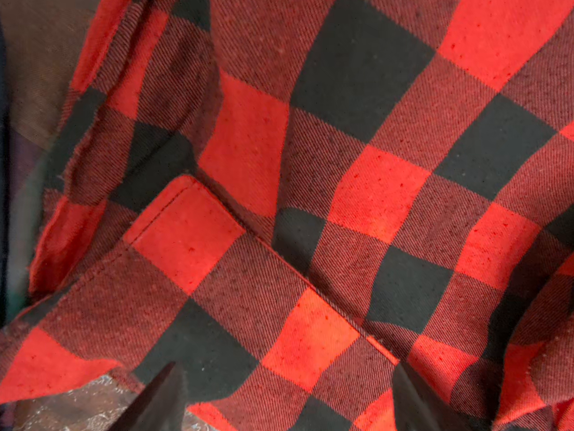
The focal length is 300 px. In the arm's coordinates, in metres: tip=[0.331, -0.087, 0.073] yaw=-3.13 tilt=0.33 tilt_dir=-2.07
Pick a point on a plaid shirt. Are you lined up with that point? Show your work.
Plaid shirt: at (359, 179)
Spot straight below the gripper: (272, 322)
Error right in the picture ≈ 0.038 m
Error up in the picture ≈ 0.055 m
Picture right, in the arm's axes = (cos(yaw), sin(yaw)) = (cos(-3.13), sin(-3.13)) = (-1.000, -0.012)
Picture up, in the arm's axes = (-sin(yaw), cos(yaw)) = (0.012, -1.000)
Move = error right × picture right + error up × picture up = 0.038 × (-1.000, -0.012) + 0.055 × (0.012, -1.000) = (-0.037, -0.055) m
Target = tip + move = (0.331, -0.087) + (-0.037, -0.055) = (0.294, -0.142) m
Length of the move = √((-0.037)² + (-0.055)²) = 0.066 m
Lined up (within 0.02 m)? 0.066 ≥ 0.02, so no
